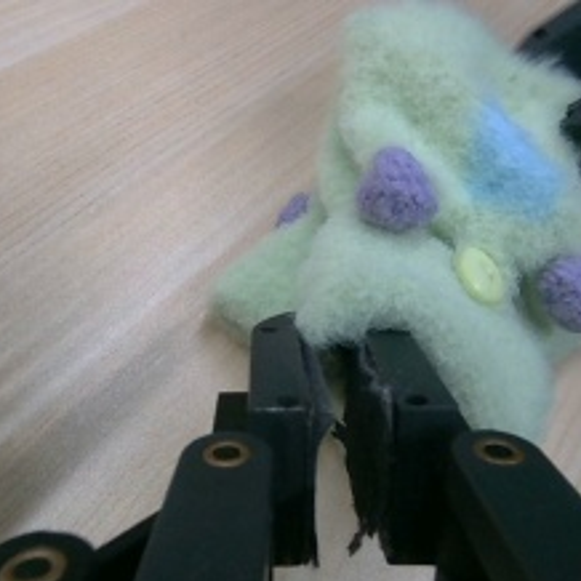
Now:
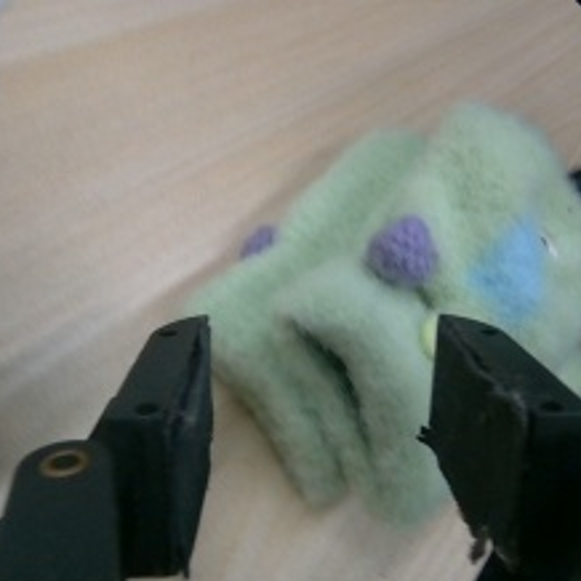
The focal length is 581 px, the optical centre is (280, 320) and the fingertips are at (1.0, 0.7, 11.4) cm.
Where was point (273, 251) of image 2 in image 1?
[305, 218]
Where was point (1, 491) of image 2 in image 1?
[38, 515]
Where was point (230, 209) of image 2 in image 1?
[243, 186]
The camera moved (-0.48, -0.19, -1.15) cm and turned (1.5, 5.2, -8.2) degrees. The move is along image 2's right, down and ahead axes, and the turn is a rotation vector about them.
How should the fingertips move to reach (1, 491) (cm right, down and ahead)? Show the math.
Match in image 1: (38, 515)
Lens distortion: small
Without the rotation = (38, 515) rotated by (-1.5, -5.2, 8.2) degrees = (-57, 499)
Parallax in x = -57 - 1 = -58 px
Pixels from centre = -57 - 280 = -337 px
Depth = (focal length · move right - pixels from centre · move ahead) / parallax = (581 · (-0.48) - (-337) · (-1.15)) / (-58) = (-278.88 - 387.55) / (-58) = -666.43 / (-58) = 11.5 cm
Right of the camera = (x - centre x) · depth / focal length = (1 - 280) · 11.5 / 581 = -5.5 cm
Down from the camera = (y - centre y) · depth / focal length = (491 - 320) · 11.5 / 581 = 3.4 cm
Offset = (right, down, depth) - fingertips = (-5.5, 3.4, 11.5) - (1.0, 0.7, 11.4) = (-6.5, 2.7, 0.1) cm
Would the fingertips close on that exact spot? no
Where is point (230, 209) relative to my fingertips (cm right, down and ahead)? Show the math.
Match in image 1: (243, 186)
Lens distortion: small
Without the rotation = (243, 186) rotated by (-1.5, -5.2, 8.2) degrees = (209, 193)
Parallax in x = 209 - 230 = -21 px
Pixels from centre = 209 - 280 = -71 px
Depth = (focal length · move right - pixels from centre · move ahead) / parallax = (581 · (-0.48) - (-71) · (-1.15)) / (-21) = (-278.88 - 81.65) / (-21) = -360.53 / (-21) = 17.2 cm
Right of the camera = (x - centre x) · depth / focal length = (230 - 280) · 17.2 / 581 = -1.5 cm
Down from the camera = (y - centre y) · depth / focal length = (209 - 320) · 17.2 / 581 = -3.3 cm
Offset = (right, down, depth) - fingertips = (-1.5, -3.3, 17.2) - (1.0, 0.7, 11.4) = (-2.5, -4.0, 5.8) cm
Would the fingertips close on that exact spot? no
